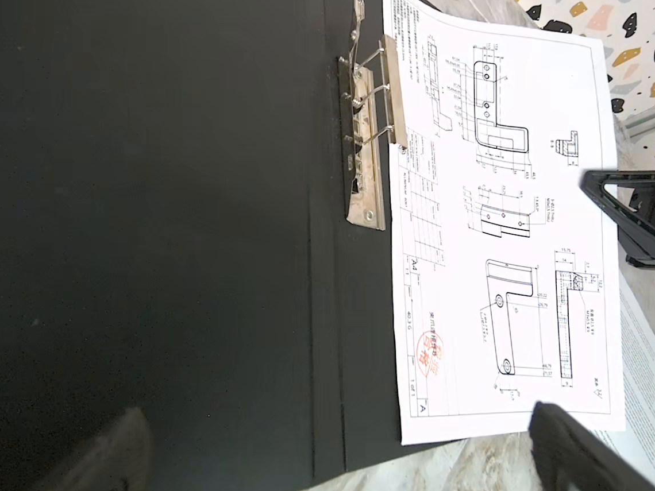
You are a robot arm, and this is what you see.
**A robot computes the horizontal offset from the black folder to the red stamp in image pixels, with x increasing rightward. Is that offset positive or negative?**
positive

**If this scene were split into depth-ordered layers for compositing, would the layer for the black folder sit above the layer for the red stamp?**
yes

**Were the black folder swapped with the red stamp, would the black folder move toward the right side of the frame?**
yes

**If the metal spine clip were moved to exactly where the black folder is, would it look bigger in the photo?**
yes

